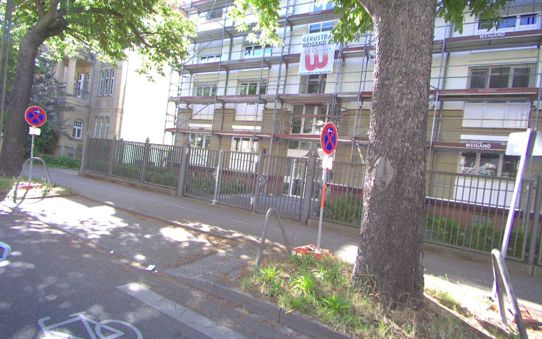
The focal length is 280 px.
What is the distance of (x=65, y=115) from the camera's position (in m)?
24.2

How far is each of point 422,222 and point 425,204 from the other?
208 millimetres

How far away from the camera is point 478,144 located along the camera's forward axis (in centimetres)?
1042

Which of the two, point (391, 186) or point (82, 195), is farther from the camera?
point (82, 195)

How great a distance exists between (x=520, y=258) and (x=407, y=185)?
5.06 metres

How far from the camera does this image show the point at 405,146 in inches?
125

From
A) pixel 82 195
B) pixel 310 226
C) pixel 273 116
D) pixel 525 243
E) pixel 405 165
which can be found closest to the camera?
pixel 405 165

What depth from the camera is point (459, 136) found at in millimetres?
11600

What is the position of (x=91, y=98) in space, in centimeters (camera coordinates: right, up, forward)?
(-1660, 697, 2561)

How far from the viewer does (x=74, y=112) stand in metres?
23.3

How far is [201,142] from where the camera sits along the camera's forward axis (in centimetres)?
2056

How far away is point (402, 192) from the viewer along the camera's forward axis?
3.18m

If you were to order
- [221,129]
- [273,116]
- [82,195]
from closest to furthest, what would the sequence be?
[82,195] → [273,116] → [221,129]

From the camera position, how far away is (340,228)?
784 cm

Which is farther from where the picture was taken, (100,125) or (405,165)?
(100,125)

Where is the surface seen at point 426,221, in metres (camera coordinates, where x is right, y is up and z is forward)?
(1.81, -0.50, 3.28)

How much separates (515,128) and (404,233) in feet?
37.1

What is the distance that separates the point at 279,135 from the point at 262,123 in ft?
6.12

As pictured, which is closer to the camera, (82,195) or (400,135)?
(400,135)

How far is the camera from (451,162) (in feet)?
38.1

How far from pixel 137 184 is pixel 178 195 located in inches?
100

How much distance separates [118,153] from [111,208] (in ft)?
21.1

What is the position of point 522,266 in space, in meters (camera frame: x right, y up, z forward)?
(5.33, -1.83, 5.94)
